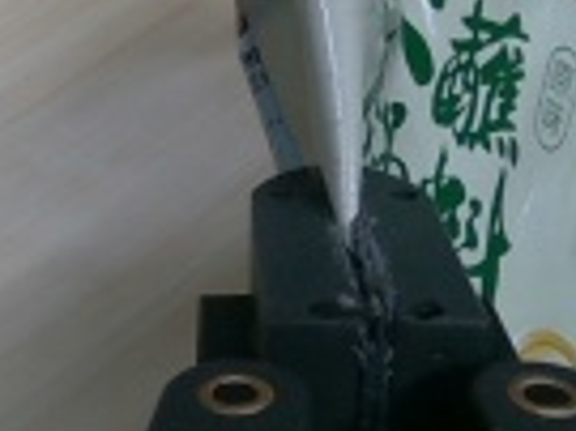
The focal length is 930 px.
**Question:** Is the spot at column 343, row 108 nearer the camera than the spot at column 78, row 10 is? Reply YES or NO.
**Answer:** YES

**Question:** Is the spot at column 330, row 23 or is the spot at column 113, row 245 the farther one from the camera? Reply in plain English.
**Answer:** That would be the spot at column 113, row 245.

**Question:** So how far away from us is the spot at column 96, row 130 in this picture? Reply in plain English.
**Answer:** It's 22.0 cm away.

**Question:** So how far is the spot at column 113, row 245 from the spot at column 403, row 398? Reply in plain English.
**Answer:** About 13.9 cm apart.

